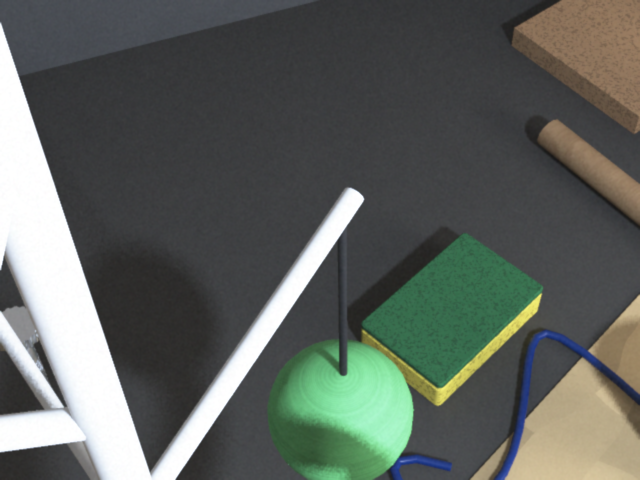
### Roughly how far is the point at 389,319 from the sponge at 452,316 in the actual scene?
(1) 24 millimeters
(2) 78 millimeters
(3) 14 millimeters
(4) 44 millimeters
4

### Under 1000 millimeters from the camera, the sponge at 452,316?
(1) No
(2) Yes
2

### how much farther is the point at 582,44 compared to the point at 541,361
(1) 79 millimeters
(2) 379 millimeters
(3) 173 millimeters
3

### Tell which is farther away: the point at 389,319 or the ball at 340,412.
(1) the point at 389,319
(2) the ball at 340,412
1

